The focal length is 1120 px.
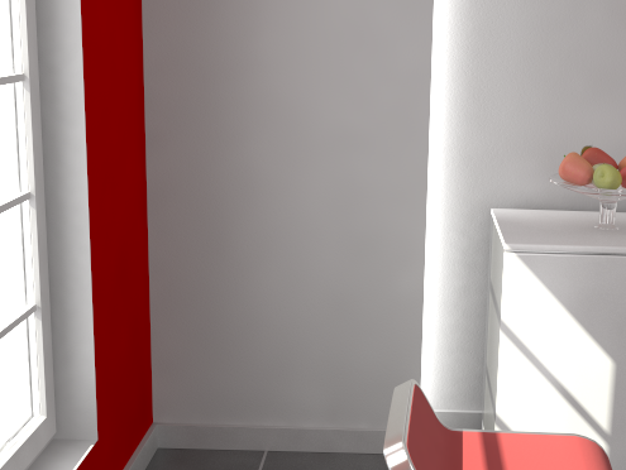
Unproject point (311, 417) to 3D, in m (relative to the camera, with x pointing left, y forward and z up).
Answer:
(0.00, 4.01, -0.65)

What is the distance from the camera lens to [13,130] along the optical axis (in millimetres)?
2976

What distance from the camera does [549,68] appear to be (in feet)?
12.8

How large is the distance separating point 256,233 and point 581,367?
1.21 meters

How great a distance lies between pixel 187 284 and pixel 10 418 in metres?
1.06

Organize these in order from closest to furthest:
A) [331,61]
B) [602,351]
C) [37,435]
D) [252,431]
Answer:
[37,435], [602,351], [331,61], [252,431]

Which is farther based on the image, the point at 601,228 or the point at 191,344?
the point at 191,344

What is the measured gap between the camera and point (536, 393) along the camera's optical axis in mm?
3428

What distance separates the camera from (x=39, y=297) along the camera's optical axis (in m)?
3.16

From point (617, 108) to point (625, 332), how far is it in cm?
93

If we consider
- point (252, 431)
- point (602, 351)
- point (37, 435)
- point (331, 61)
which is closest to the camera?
point (37, 435)

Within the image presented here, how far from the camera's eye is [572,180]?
3.56 meters

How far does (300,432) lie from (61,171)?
4.45ft

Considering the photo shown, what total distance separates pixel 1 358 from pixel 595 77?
7.20 ft

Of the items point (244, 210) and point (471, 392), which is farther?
point (471, 392)

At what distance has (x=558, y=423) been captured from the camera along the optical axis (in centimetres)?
344

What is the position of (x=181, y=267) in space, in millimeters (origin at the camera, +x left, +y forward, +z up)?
(449, 3940, -113)

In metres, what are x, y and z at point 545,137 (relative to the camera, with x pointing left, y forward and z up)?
(-0.83, 3.95, 0.35)

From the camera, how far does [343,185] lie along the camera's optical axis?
3833 millimetres

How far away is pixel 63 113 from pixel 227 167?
31.5 inches

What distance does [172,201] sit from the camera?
12.8ft

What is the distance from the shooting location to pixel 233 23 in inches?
148

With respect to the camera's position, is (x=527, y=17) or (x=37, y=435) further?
(x=527, y=17)
